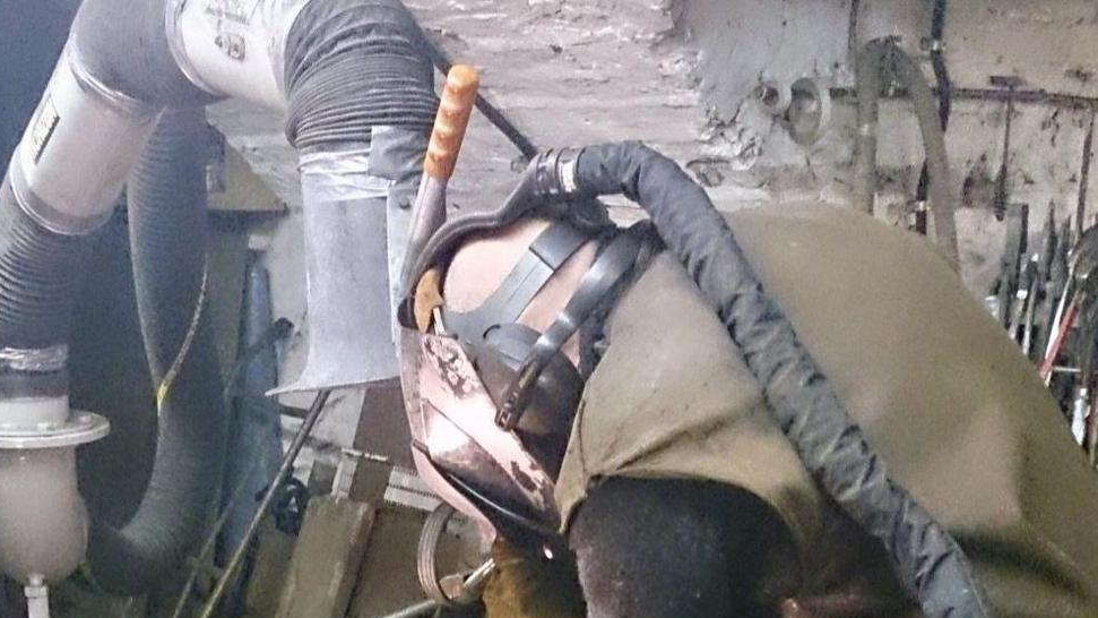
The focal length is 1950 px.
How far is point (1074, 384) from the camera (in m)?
2.394
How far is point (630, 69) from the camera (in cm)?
251.8
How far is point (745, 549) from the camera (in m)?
1.691
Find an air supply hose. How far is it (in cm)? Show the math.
Position in the image: (166, 352)
Endpoints: (160, 581), (182, 111)
Apparent size = √((182 − 160)² + (581 − 111)²) = 471 px
Actual size ≈ 73.8 cm
Depth = focal length × actual size / apparent size = 1950 × 73.8 / 471 = 305.5 cm
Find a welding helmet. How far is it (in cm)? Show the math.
Position in the image: (502, 368)
Endpoints: (468, 513), (537, 213)
Apparent size = √((537 − 468)² + (513 − 213)²) = 308 px
Actual size ≈ 28.4 cm
Depth = focal length × actual size / apparent size = 1950 × 28.4 / 308 = 179.8 cm
